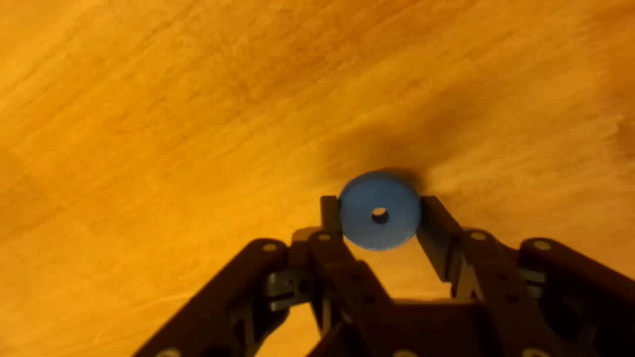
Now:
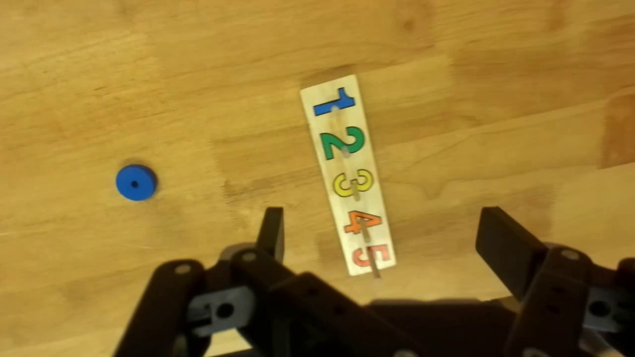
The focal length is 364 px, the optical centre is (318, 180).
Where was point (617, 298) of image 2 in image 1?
on the gripper
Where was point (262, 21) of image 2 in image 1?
out of view
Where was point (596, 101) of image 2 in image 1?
out of view
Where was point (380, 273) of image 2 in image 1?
out of view
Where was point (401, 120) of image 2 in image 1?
out of view
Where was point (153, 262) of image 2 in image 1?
hidden
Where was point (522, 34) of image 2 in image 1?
out of view
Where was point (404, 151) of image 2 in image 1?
out of view
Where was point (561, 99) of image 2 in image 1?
out of view
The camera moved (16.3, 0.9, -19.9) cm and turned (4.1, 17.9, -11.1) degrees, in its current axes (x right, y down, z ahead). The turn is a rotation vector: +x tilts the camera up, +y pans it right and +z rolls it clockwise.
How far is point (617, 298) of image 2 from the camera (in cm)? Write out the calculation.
Match in image 1: it moves with the camera, so can't triangulate
Estimated depth ~ 11.0 cm
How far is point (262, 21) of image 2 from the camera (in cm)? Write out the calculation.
Match in image 1: out of view, so can't triangulate
Estimated depth ~ 32.6 cm
